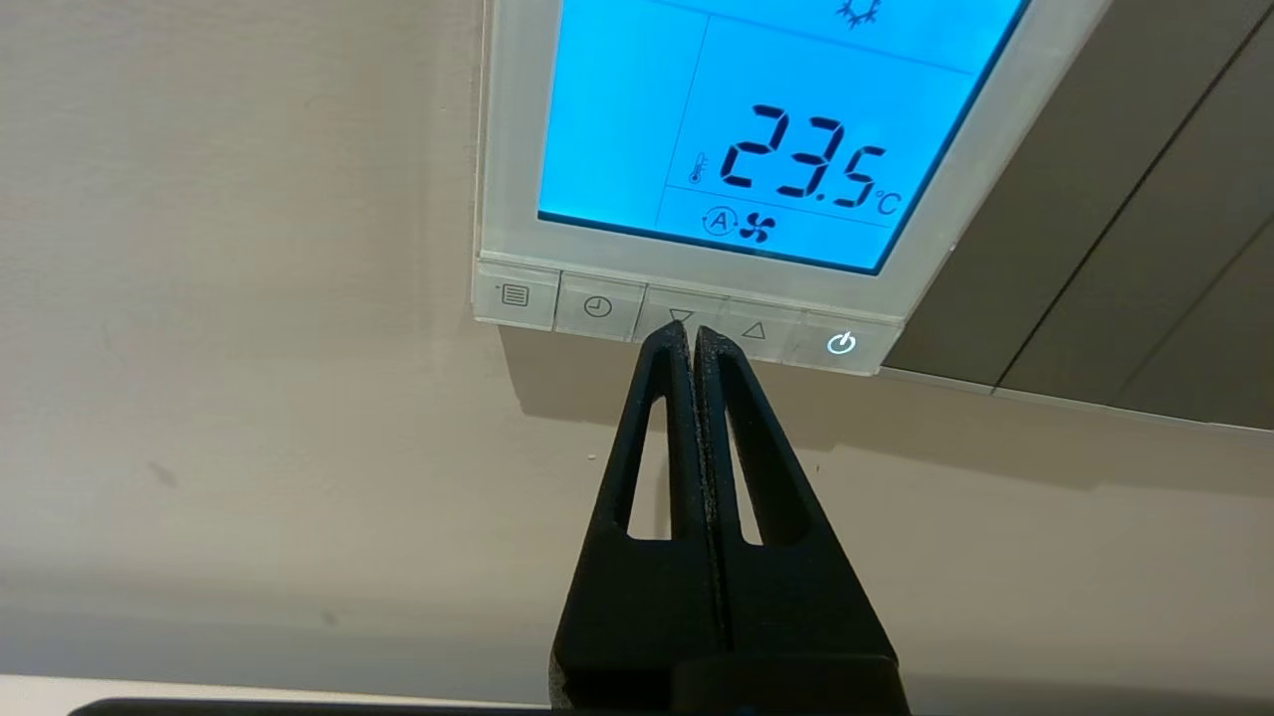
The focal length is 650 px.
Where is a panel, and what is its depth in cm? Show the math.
Pixel: (517, 119)
Edges: (481, 187), (990, 187)
Size in the image = 990 - 481 = 509 px
True size ≈ 8.7 cm
Distance from the camera = focal length × true size / size in the image = 650 × 8.7 / 509 = 11.1 cm
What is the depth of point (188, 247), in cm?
13.5
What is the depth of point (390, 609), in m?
0.241
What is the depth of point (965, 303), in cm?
12.9
